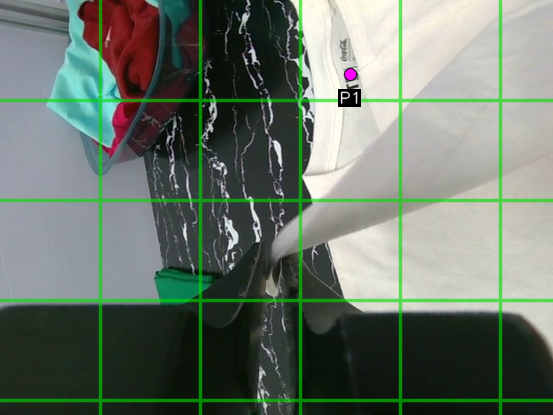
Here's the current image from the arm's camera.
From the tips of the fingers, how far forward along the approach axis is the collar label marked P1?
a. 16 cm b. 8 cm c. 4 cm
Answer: a. 16 cm
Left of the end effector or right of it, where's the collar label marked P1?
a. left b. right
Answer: b. right
